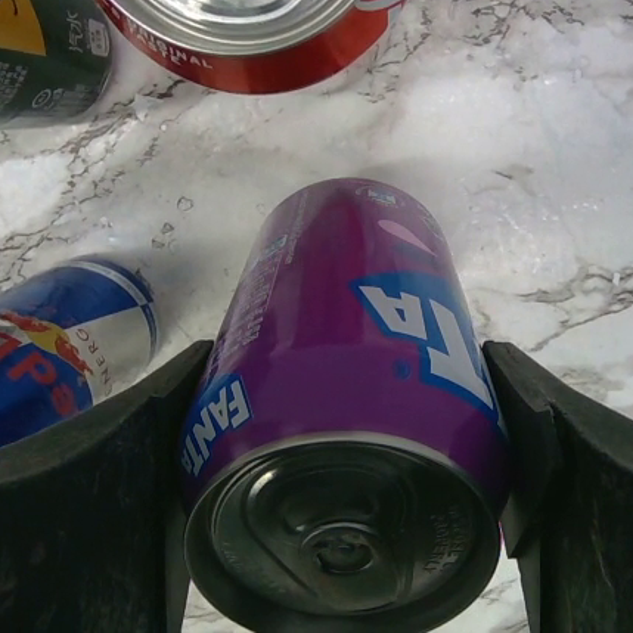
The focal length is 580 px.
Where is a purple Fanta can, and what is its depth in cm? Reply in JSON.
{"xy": [346, 449], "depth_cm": 9.1}
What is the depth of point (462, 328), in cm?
12.7
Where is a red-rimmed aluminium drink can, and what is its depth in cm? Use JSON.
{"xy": [254, 9], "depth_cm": 9.4}
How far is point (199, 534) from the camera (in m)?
0.10
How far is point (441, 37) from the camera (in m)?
0.20
